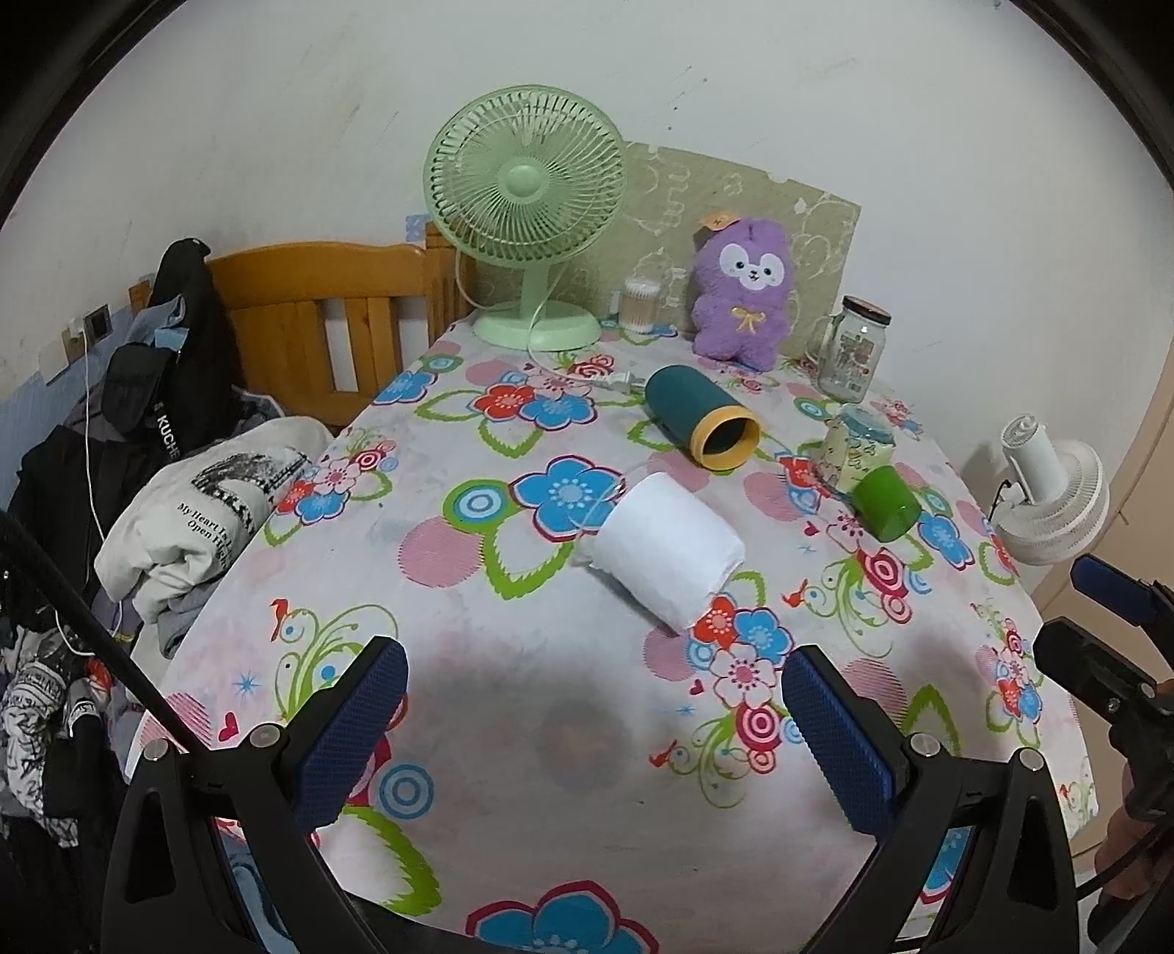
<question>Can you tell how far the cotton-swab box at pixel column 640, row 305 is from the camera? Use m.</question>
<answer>roughly 0.601 metres</answer>
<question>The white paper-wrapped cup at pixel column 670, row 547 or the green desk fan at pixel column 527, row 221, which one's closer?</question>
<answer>the white paper-wrapped cup</answer>
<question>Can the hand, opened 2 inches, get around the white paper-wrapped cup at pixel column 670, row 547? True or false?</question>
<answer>false</answer>
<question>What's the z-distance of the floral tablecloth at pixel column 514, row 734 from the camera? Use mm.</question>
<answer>roughly 199 millimetres</answer>
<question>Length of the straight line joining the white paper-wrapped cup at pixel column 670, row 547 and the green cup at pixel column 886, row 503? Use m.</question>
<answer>roughly 0.227 metres</answer>
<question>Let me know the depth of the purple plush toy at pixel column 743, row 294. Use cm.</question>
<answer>roughly 52.1 centimetres</answer>
